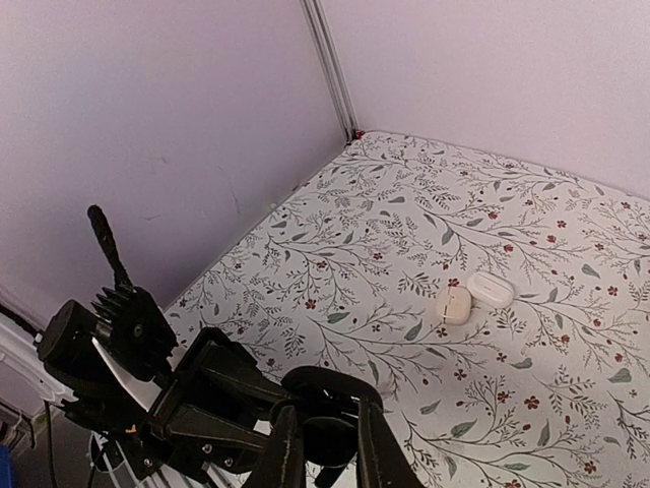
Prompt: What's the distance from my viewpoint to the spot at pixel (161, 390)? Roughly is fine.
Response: 19 cm

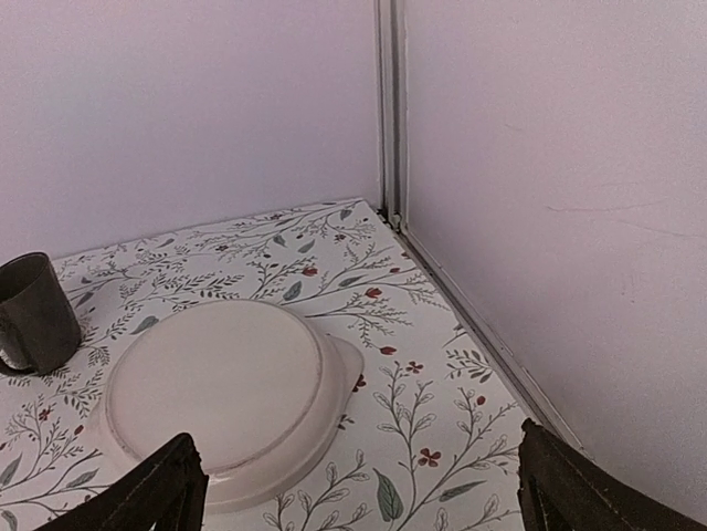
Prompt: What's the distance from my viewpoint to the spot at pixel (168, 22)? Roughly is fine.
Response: 35 cm

